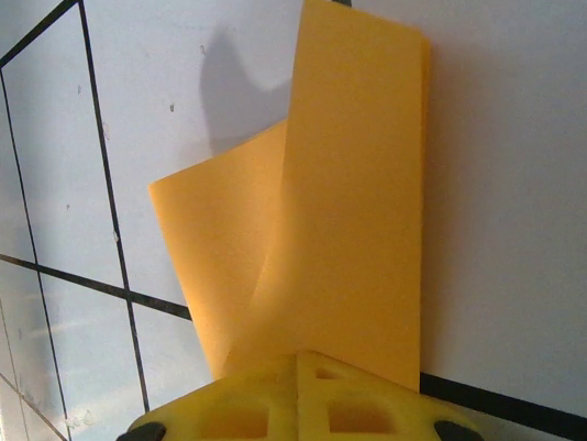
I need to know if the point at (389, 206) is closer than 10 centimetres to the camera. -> yes
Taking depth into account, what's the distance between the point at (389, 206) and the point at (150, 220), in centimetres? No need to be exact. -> Around 8 centimetres, point to point.
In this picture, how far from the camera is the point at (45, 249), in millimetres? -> Its depth is about 204 millimetres.
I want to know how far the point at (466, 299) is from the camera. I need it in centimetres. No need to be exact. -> Maybe 7 centimetres.
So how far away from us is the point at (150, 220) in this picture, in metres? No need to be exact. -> It's 0.13 metres away.
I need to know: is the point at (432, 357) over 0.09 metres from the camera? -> no
